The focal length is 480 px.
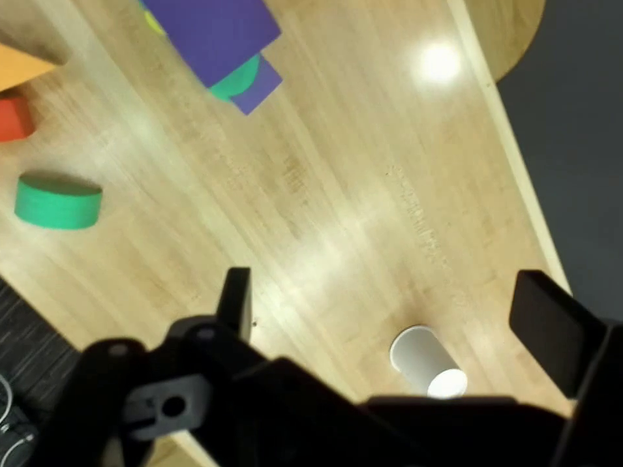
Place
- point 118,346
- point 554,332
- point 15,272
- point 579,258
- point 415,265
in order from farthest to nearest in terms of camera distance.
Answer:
1. point 579,258
2. point 415,265
3. point 15,272
4. point 554,332
5. point 118,346

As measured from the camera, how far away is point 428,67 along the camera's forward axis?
23.26 inches

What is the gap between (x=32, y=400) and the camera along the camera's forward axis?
55.60 inches

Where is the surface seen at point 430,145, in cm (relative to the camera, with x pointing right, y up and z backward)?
(15.4, 11.4, -62.7)

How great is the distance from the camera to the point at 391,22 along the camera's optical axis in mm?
555

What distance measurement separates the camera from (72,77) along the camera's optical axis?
0.467 m

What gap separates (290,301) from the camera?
63.0 centimetres

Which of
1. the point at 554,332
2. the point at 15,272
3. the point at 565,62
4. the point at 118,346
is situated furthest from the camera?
the point at 565,62

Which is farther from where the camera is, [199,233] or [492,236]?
[492,236]

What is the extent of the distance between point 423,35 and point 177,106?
300mm

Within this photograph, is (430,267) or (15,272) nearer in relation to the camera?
(15,272)

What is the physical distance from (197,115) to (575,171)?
3.907 feet

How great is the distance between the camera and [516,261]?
748mm

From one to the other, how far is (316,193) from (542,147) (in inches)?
37.00

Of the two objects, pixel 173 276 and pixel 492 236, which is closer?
pixel 173 276

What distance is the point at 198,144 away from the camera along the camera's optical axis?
0.525m

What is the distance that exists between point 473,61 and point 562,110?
2.665 feet

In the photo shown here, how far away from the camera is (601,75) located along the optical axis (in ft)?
4.210

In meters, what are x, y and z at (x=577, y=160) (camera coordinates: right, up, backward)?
(0.727, 0.200, -1.338)

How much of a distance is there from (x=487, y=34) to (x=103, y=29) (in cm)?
73.1

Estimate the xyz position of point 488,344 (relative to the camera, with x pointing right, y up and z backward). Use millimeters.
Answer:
(286, -180, -788)

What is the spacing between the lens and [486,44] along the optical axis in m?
0.928

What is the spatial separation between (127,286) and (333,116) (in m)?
0.314
